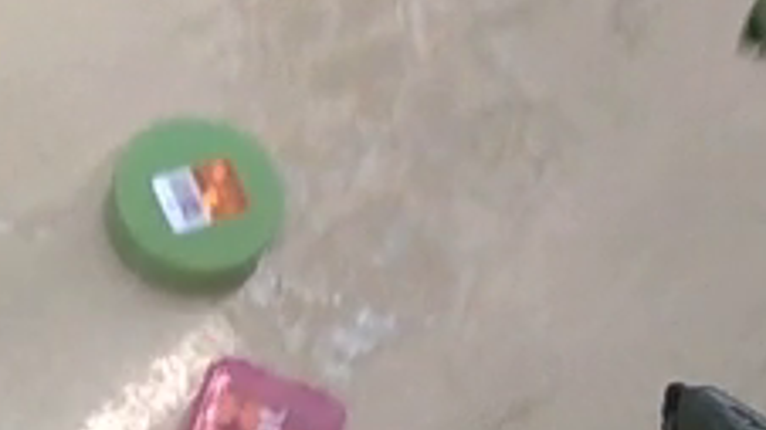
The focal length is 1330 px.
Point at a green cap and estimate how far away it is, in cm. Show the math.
Pixel: (194, 198)
Edge pixels: (106, 204), (283, 204)
Size in the image = 283 - 106 = 177 px
Physical size ≈ 5.1 cm
Distance from the camera = focal length · physical size / size in the image = 1330 · 5.1 / 177 = 38.3 cm
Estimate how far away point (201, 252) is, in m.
0.373
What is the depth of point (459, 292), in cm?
41.2
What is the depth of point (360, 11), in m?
0.451
